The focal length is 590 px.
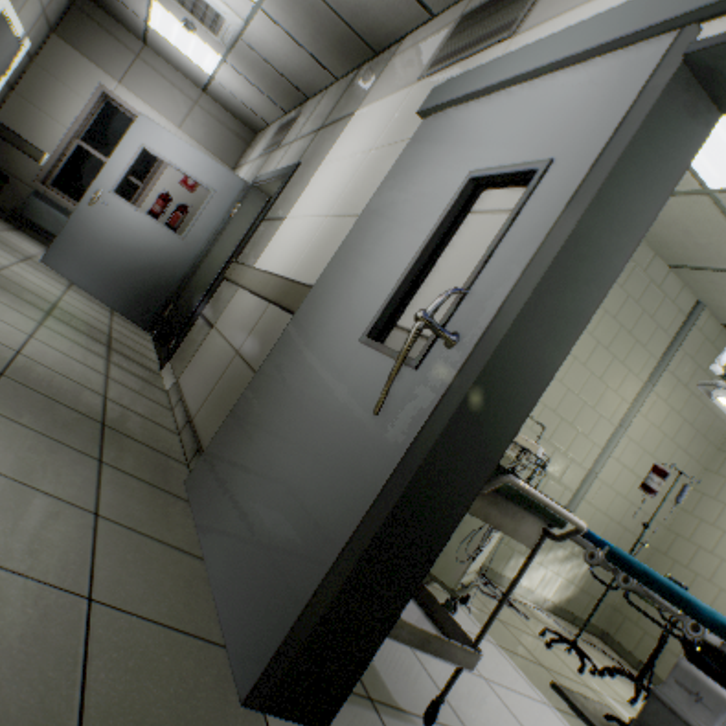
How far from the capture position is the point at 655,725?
300 cm

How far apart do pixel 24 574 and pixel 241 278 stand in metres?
3.12

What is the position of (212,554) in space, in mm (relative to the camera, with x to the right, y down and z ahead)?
(-551, 694, 2142)

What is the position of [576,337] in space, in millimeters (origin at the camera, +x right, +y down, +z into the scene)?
(608, -75, 1687)

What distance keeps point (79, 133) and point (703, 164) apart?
830 cm

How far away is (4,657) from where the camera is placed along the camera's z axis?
121 centimetres

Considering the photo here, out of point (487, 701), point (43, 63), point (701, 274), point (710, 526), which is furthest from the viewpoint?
point (43, 63)

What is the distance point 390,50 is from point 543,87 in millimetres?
3181

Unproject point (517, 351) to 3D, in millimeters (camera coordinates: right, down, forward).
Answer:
(423, -32, 1620)

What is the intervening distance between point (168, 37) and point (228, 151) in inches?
76.7

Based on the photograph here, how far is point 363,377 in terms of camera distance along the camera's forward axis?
195cm

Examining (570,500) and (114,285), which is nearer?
(570,500)

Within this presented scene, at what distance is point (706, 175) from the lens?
3.94 metres

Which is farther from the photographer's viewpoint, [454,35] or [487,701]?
[454,35]

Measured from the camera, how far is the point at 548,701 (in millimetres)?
3156

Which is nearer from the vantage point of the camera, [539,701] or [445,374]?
[445,374]

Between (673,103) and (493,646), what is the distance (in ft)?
9.92

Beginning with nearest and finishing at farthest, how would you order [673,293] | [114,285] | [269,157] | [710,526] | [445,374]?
[445,374] → [673,293] → [710,526] → [114,285] → [269,157]

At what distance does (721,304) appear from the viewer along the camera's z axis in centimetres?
544

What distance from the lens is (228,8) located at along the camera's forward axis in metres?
5.85

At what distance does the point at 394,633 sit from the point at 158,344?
5048 millimetres

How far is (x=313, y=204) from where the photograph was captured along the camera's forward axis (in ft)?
13.3

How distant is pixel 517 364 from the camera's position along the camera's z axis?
5.34 ft
